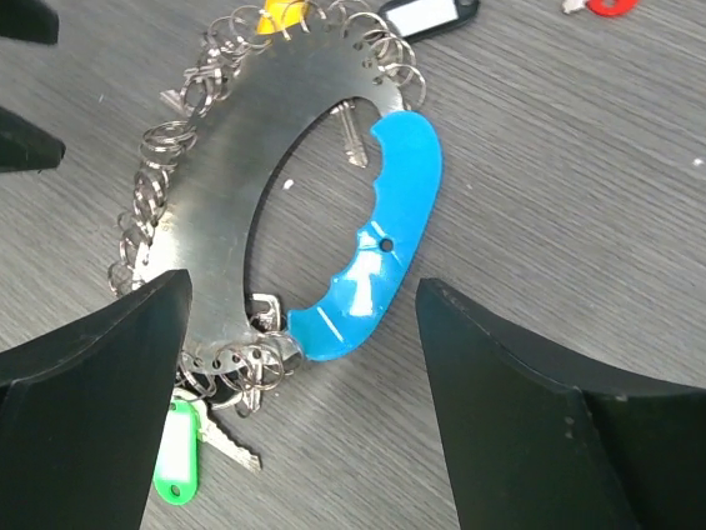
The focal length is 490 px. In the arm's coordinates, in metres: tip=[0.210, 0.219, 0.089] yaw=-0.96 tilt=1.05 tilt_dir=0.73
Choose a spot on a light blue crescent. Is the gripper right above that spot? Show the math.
Light blue crescent: pixel (330, 329)
Spot straight below the gripper: (334, 295)
Gap right in the picture ≈ -0.002 m
Gap up in the picture ≈ -0.015 m
Picture right, in the arm's axes = (cos(yaw), sin(yaw)) = (cos(-0.96), sin(-0.96)) = (0.574, -0.819)
Picture up, in the arm's axes = (-sin(yaw), cos(yaw)) = (0.819, 0.574)
Move = gap right × picture right + gap up × picture up = -0.002 × (0.574, -0.819) + (-0.015) × (0.819, 0.574) = (-0.013, -0.007) m
Goal = tip + move = (0.210, 0.219) + (-0.013, -0.007) = (0.197, 0.212) m
Length of the move = √((-0.013)² + (-0.007)²) = 0.015 m
Lined up (within 0.02 m)? 0.015 < 0.02, so yes
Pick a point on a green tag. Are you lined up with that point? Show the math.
Green tag: pixel (175, 479)
Spot straight below the gripper: (334, 295)
Gap right in the picture ≈ -0.074 m
Gap up in the picture ≈ -0.083 m
Picture right, in the arm's axes = (cos(yaw), sin(yaw)) = (cos(-0.96), sin(-0.96)) = (0.574, -0.819)
Picture up, in the arm's axes = (-sin(yaw), cos(yaw)) = (0.819, 0.574)
Move = gap right × picture right + gap up × picture up = -0.074 × (0.574, -0.819) + (-0.083) × (0.819, 0.574) = (-0.110, 0.013) m
Goal = tip + move = (0.210, 0.219) + (-0.110, 0.013) = (0.100, 0.232) m
Length of the move = √((-0.110)² + 0.013²) = 0.111 m
Lined up (within 0.02 m)? 0.111 ≥ 0.02, so no
